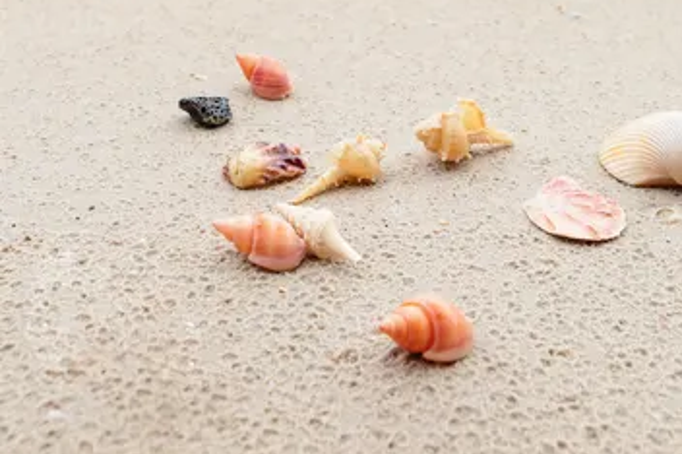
Exceeds 0.4 inches in width: the orange spiral shell at (x=431, y=328)? Answer: yes
Tell me the distance from the viewpoint to the orange spiral shell at (x=431, y=328). Measure in inches. A rough figure will do. Answer: Looks like 19 inches.
What is the depth value of the seashell at (x=679, y=152)? Measure in inches. A rough figure will do. Answer: Depth: 23 inches.
Judging from the image, how far is the orange spiral shell at (x=431, y=328) from the seashell at (x=679, y=152)? Measure in inches. A rough figure will do. Answer: The distance is about 6 inches.
